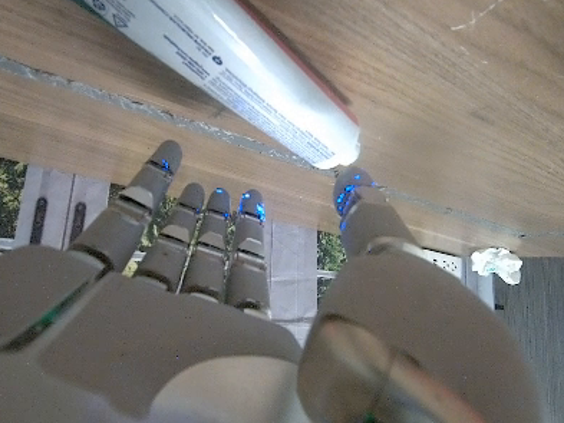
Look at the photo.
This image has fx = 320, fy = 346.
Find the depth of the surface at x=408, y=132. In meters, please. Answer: Approximately 0.227 m
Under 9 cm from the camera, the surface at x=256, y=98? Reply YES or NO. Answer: NO
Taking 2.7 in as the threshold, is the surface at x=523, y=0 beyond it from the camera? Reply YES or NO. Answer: YES
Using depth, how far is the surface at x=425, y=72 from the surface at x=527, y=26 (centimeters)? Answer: Approximately 3.9 cm
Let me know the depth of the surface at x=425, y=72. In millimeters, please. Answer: Approximately 167 mm
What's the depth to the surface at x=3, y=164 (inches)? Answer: Approximately 15.0 in
